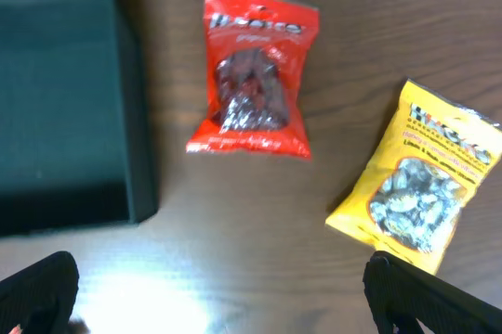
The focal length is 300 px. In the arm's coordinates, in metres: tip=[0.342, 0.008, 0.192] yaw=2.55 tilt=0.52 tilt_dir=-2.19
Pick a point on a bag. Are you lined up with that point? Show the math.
Bag: pixel (442, 145)
Going straight down, the gripper lands at: (216, 219)
Offset right in the image ≈ 0.210 m
Offset up in the image ≈ 0.071 m
Image right, in the arm's axes = (cos(yaw), sin(yaw)) = (cos(2.55), sin(2.55)) = (-0.830, 0.558)
Image up, in the arm's axes = (-sin(yaw), cos(yaw)) = (-0.558, -0.830)
Move = offset right × image right + offset up × image up = 0.210 × (-0.830, 0.558) + 0.071 × (-0.558, -0.830) = (-0.214, 0.058) m
New position = tip + move = (0.342, 0.008) + (-0.214, 0.058) = (0.128, 0.066) m
Length of the move = √((-0.214)² + 0.058²) = 0.222 m
Lined up (within 0.02 m)? 0.222 ≥ 0.02, so no
